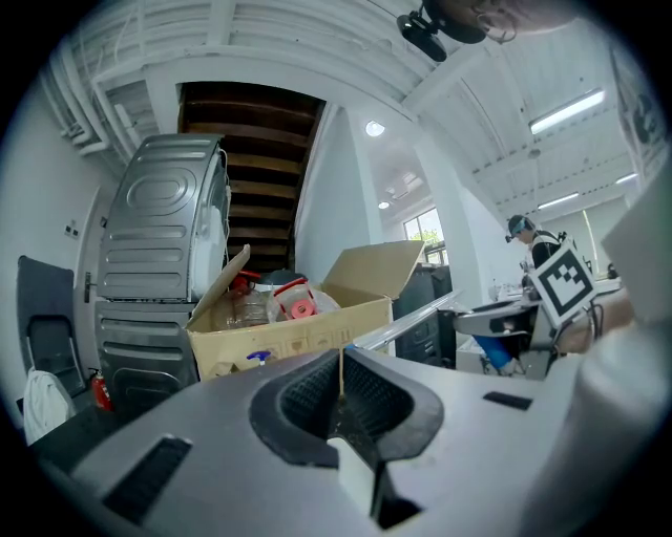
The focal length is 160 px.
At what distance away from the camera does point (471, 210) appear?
1.109 meters

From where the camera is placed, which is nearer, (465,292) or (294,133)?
(465,292)

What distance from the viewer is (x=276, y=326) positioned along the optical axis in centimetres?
32.0

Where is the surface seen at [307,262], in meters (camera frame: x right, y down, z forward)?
(-0.355, -0.066, 1.827)

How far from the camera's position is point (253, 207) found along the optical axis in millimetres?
1675

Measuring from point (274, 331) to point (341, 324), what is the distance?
16.0cm

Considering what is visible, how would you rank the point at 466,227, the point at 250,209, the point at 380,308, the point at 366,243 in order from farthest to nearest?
the point at 250,209 > the point at 466,227 > the point at 366,243 > the point at 380,308

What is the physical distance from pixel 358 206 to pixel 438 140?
143.2 cm

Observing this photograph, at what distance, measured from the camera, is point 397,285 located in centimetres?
49.2

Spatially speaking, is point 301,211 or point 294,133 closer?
point 294,133

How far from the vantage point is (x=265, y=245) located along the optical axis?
2.130m

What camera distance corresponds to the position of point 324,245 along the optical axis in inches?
52.93

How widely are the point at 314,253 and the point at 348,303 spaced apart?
3.335 ft

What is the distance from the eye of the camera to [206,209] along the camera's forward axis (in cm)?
58.6

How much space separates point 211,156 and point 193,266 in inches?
21.36

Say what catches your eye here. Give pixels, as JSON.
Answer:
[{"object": "washing machine", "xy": [158, 273]}]

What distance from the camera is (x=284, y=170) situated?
1402 mm

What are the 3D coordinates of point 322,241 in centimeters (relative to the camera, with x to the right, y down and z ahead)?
(-13.1, -24.0, 140.2)
